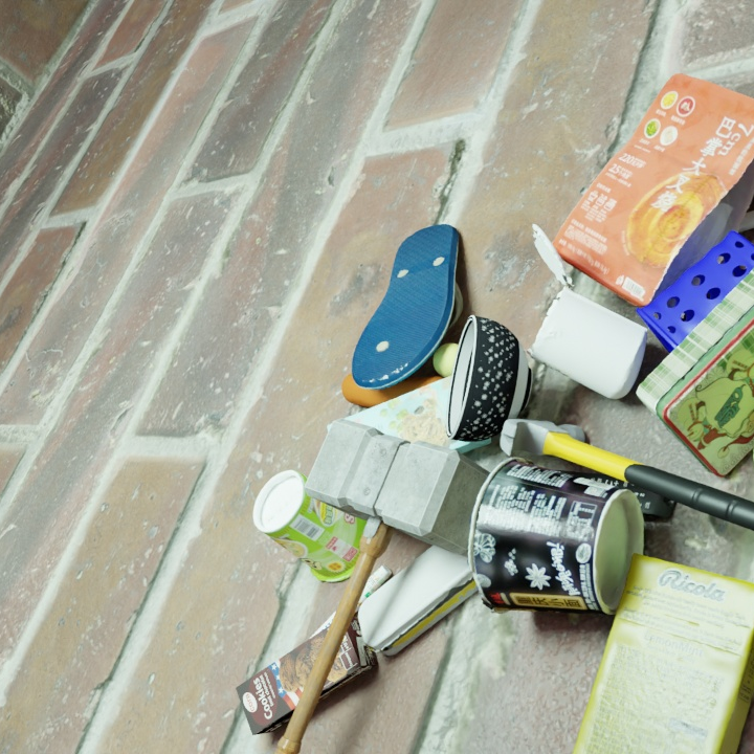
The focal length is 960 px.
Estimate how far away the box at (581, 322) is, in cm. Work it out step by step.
Edge pixels: (532, 229), (646, 339)
Physical size ≈ 15.3 cm
Apparent size = √((646 − 532)² + (339 − 229)²) = 158 px
Distance from the camera = focal length × physical size / apparent size = 960 × 15.3 / 158 = 93.0 cm
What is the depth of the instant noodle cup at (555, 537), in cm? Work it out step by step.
Edge pixels: (469, 536), (643, 536)
Physical size ≈ 14.8 cm
Apparent size = 643 − 469 = 174 px
Distance from the camera = focal length × physical size / apparent size = 960 × 14.8 / 174 = 81.7 cm
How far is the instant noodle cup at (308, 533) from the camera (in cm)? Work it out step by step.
Edge pixels: (259, 491), (356, 561)
Physical size ≈ 12.7 cm
Apparent size = √((356 − 259)² + (561 − 491)²) = 120 px
Distance from the camera = focal length × physical size / apparent size = 960 × 12.7 / 120 = 101.6 cm
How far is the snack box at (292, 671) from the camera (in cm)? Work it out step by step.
Edge pixels: (245, 713), (361, 638)
Physical size ≈ 13.8 cm
Apparent size = √((361 − 245)² + (713 − 638)²) = 138 px
Distance from the camera = focal length × physical size / apparent size = 960 × 13.8 / 138 = 96.0 cm
